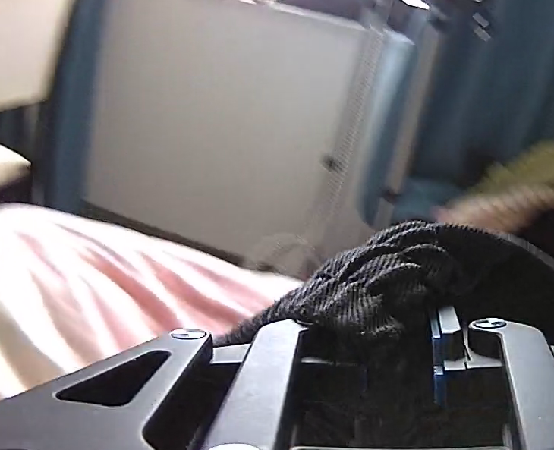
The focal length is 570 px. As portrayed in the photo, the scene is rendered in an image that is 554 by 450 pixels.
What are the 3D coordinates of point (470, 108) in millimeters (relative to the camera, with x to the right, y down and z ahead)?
(515, -313, 1443)

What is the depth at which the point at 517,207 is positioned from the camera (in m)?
1.21

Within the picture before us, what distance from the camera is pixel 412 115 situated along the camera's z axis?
119.8cm

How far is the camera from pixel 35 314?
429 millimetres

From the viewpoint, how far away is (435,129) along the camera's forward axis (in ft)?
4.87

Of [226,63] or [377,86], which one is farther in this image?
[226,63]

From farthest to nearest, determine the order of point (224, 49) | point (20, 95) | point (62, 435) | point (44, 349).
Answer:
point (224, 49), point (20, 95), point (44, 349), point (62, 435)

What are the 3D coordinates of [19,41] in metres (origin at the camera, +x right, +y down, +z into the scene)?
(-0.543, -0.349, 1.037)

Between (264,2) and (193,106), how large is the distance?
386 millimetres

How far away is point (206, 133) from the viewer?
1747 millimetres

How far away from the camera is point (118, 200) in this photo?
192.7 cm

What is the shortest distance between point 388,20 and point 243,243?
91.4 centimetres

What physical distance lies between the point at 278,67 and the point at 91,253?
3.985ft

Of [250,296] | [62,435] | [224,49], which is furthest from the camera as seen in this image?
[224,49]

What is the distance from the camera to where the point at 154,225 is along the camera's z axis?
75.11 inches

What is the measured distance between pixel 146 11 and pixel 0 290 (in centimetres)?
144.7

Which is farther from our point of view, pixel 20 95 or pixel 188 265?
pixel 20 95

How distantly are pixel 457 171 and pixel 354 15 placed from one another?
0.54 metres

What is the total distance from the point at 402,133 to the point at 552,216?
400 millimetres

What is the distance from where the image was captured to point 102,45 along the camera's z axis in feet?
5.75

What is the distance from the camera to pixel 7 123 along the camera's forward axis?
176.2 cm

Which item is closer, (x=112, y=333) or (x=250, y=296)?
(x=112, y=333)

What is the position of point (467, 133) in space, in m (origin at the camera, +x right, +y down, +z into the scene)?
(0.515, -0.248, 1.469)
